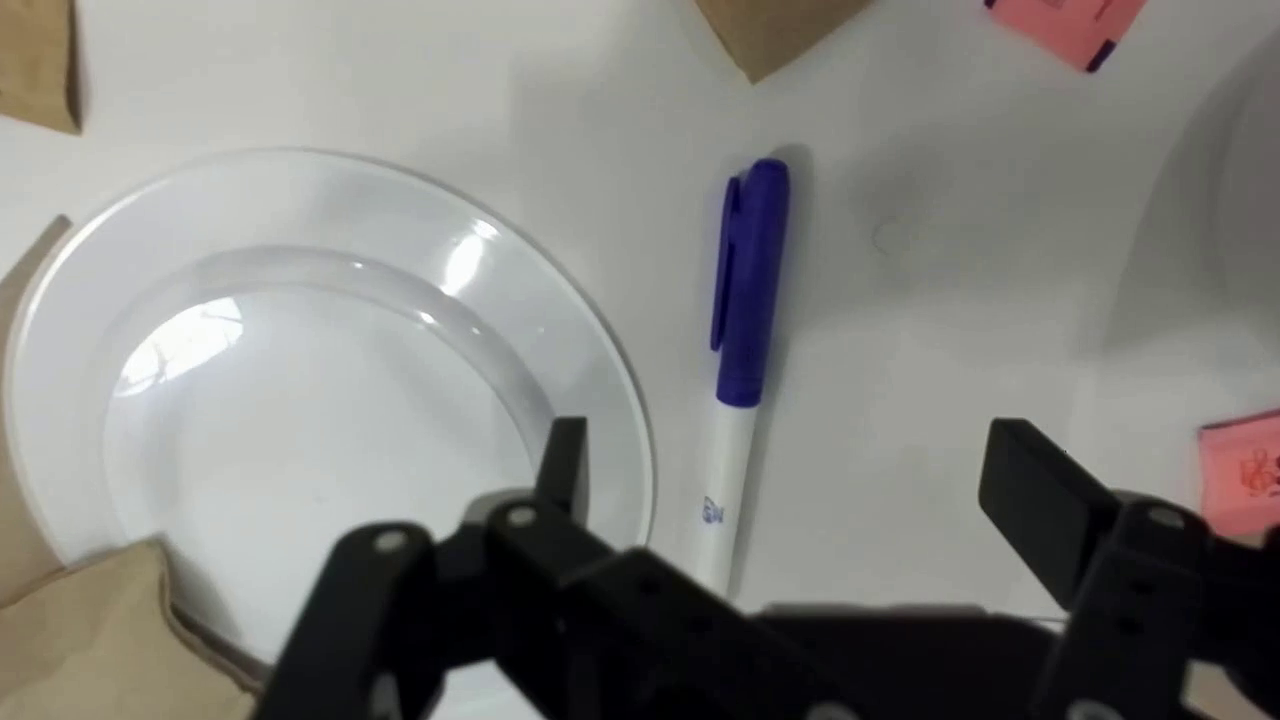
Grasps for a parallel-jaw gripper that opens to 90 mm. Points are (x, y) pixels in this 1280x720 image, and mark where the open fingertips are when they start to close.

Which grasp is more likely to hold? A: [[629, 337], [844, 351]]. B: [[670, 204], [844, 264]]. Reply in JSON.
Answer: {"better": "A", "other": "slips"}

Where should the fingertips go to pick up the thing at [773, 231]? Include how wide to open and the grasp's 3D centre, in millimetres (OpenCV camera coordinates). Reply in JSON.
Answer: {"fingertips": [[671, 384], [798, 394]], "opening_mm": 36, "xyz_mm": [25, 8, 205]}

